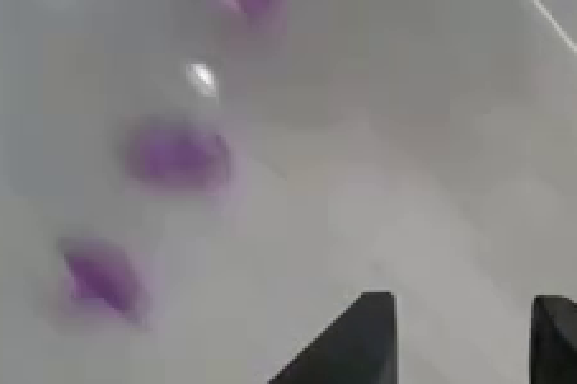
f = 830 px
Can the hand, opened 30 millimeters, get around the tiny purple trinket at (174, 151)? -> yes
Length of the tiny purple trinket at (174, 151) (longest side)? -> About 24 millimeters, I think.
